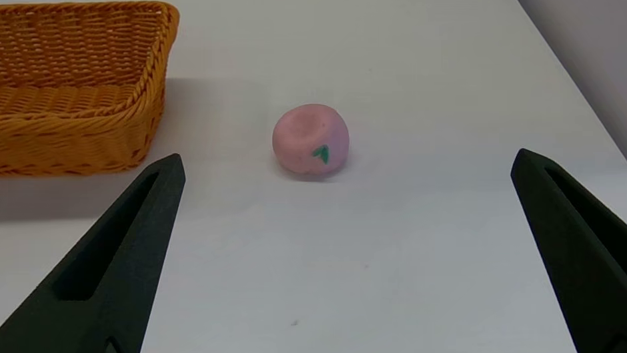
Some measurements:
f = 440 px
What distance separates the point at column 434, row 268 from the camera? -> 0.341 m
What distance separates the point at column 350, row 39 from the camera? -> 0.567 m
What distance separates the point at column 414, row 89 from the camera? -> 0.500 m
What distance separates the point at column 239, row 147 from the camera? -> 0.415 m
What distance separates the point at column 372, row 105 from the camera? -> 0.475 m
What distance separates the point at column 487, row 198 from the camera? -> 0.396 m
